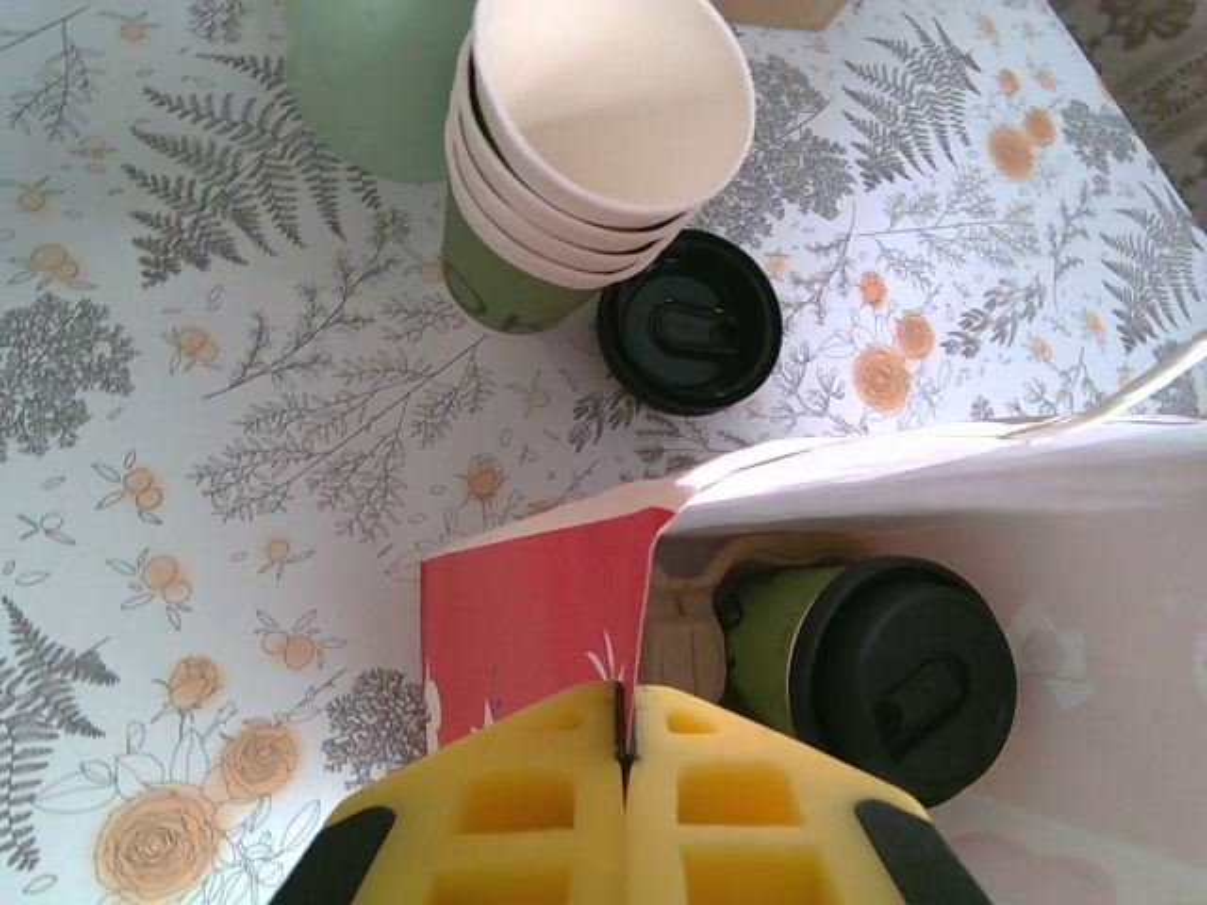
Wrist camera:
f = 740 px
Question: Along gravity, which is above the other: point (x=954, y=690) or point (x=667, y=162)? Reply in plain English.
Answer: Of point (x=954, y=690) and point (x=667, y=162), point (x=667, y=162) is higher.

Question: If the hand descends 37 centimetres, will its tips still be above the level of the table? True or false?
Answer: False

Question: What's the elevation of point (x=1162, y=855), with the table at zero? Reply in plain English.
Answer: Point (x=1162, y=855) is 16.4 centimetres above the table.

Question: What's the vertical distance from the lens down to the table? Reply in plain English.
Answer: The lens's height over the table is 33.2 centimetres.

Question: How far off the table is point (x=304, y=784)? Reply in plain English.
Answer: Measured up from the table, point (x=304, y=784) is at 0.0 centimetres.

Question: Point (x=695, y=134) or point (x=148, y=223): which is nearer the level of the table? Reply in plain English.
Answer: The one that's lower is point (x=148, y=223).

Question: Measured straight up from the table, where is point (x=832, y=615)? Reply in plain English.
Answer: Point (x=832, y=615) is 11.6 centimetres above the table.

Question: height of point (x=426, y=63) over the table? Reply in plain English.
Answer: Measured up from the table, point (x=426, y=63) is at 8.5 centimetres.

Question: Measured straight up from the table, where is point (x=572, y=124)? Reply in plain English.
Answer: Measured up from the table, point (x=572, y=124) is at 15.5 centimetres.

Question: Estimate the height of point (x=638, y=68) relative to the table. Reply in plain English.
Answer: Point (x=638, y=68) is 15.3 centimetres above the table.

